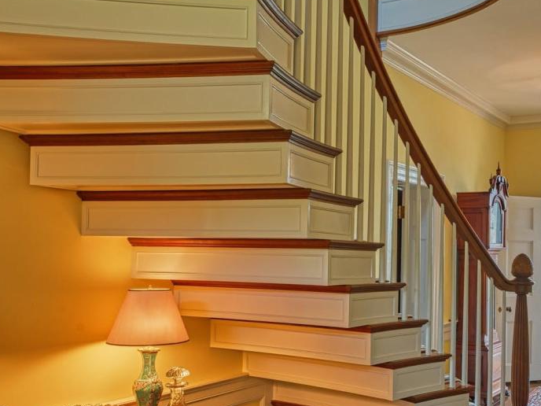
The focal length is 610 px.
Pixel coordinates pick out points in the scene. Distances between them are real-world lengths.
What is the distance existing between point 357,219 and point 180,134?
1128mm

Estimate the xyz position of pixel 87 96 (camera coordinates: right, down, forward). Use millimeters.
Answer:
(-593, -349, 2148)

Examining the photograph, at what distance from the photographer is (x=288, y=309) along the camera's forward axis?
2777mm

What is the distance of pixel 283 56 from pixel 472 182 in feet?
15.3

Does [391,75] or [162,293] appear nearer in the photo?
[162,293]

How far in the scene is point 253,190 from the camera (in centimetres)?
235

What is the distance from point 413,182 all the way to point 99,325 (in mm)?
3303

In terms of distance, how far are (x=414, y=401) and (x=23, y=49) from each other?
2224 millimetres

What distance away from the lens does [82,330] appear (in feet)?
9.01

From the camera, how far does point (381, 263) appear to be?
310 centimetres

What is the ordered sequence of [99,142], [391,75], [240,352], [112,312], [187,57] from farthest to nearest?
[391,75] → [240,352] → [112,312] → [99,142] → [187,57]

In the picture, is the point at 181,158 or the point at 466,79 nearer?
the point at 181,158

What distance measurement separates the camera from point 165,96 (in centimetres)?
207

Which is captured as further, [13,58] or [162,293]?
[162,293]

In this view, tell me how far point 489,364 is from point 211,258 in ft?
4.95

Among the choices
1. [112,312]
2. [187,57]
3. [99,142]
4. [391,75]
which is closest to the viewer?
[187,57]

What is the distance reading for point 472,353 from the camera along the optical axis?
5.49 metres

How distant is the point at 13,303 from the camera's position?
250cm

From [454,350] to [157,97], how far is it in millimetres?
2082

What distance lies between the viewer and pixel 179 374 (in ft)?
8.48

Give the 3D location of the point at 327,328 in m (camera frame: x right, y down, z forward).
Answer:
(0.27, 0.59, 2.87)

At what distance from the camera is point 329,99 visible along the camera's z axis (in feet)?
8.84

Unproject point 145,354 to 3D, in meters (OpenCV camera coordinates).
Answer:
(-0.52, 0.64, 2.64)
